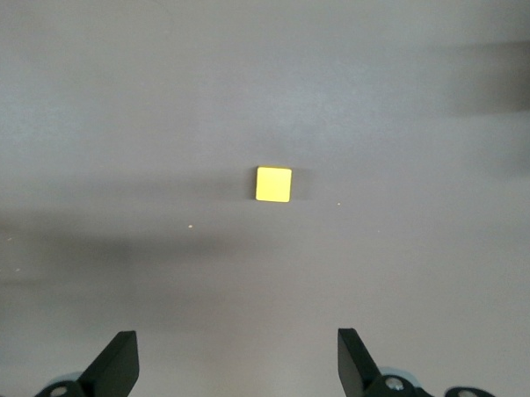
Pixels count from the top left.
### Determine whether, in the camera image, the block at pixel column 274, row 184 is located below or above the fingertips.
above

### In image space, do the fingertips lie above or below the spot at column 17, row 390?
above

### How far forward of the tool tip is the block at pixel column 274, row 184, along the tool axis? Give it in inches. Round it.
14 in

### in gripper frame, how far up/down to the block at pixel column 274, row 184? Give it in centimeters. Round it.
6 cm up

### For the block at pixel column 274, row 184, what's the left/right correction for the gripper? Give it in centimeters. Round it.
4 cm to the right

